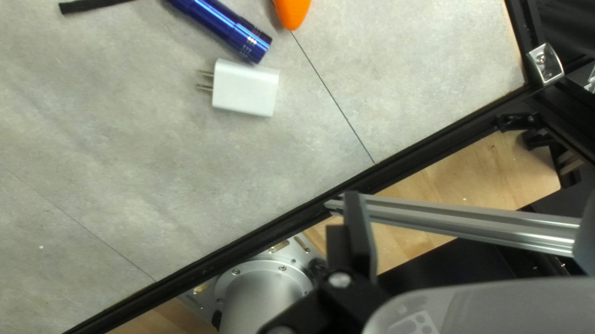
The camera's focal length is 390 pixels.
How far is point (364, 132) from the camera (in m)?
0.384
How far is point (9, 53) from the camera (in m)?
0.319
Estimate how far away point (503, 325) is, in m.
0.073
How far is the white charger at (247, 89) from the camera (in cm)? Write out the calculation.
True span ~ 5.3 cm
Endpoints: (212, 82), (276, 95)
Apparent span = sqrt((276 - 212)**2 + (95 - 82)**2) = 65 px
Distance = focal length * true span / apparent span = 390 * 5.3 / 65 = 31.8 cm
